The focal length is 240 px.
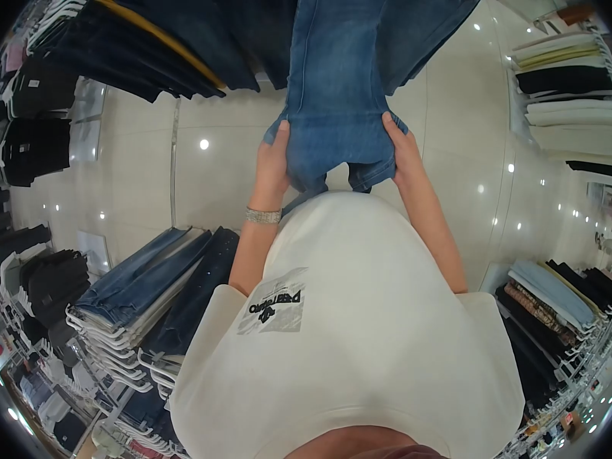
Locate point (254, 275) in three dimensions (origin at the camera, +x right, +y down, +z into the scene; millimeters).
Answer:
(-92, 83, 409)

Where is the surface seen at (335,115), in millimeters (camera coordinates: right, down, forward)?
(52, -202, 378)

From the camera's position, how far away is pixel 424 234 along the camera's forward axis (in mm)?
384

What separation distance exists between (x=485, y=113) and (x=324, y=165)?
168.7 centimetres

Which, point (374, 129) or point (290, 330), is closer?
point (290, 330)

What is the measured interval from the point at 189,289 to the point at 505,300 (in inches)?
89.81

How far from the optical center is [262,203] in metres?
0.406

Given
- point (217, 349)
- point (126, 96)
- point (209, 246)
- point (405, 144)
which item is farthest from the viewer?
point (126, 96)

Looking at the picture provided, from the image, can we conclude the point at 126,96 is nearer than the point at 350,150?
No

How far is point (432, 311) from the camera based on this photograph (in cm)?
23.0

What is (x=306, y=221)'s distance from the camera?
375mm

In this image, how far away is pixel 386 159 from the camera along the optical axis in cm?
37.3

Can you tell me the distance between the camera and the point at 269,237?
42.7 cm

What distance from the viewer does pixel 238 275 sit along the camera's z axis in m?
0.417

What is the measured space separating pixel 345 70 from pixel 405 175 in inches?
14.01

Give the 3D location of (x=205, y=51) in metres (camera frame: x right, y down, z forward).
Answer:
(-0.382, -0.668, 0.627)

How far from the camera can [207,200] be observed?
151.4cm

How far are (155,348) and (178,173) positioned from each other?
51.83 inches

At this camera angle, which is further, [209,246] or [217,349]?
[209,246]

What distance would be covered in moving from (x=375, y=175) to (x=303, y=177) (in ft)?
0.449

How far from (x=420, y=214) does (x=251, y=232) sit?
303mm

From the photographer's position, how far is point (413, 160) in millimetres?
362

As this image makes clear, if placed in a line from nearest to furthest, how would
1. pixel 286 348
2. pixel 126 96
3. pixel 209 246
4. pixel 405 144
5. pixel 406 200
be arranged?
pixel 286 348, pixel 405 144, pixel 406 200, pixel 209 246, pixel 126 96
